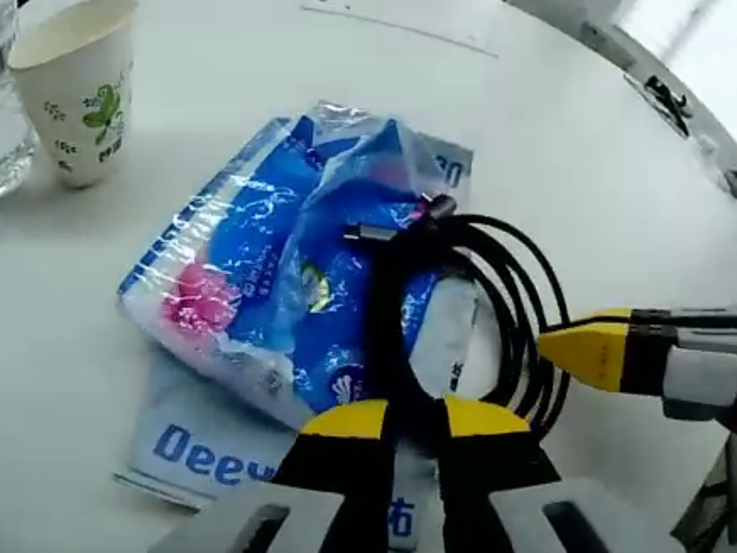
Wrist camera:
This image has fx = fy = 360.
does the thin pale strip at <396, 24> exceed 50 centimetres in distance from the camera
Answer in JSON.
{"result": false}
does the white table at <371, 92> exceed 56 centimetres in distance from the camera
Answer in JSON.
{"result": false}
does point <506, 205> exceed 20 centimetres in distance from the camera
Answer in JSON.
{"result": true}
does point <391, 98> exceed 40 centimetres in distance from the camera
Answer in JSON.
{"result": false}
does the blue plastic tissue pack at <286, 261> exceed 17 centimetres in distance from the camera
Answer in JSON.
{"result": false}
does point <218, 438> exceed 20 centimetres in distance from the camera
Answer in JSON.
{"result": false}
